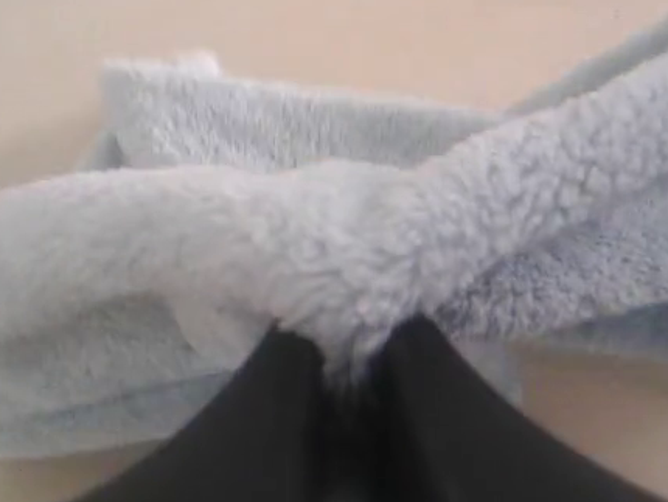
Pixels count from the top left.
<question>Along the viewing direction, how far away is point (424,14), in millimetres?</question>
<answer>Around 358 mm</answer>
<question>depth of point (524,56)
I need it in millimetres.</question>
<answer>Around 346 mm</answer>
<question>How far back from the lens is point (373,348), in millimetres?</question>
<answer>Around 102 mm</answer>
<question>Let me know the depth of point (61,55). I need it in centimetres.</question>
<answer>Around 35.2 cm</answer>
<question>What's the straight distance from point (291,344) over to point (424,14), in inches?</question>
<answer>Around 11.6 in</answer>
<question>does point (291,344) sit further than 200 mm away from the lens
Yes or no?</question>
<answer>No</answer>
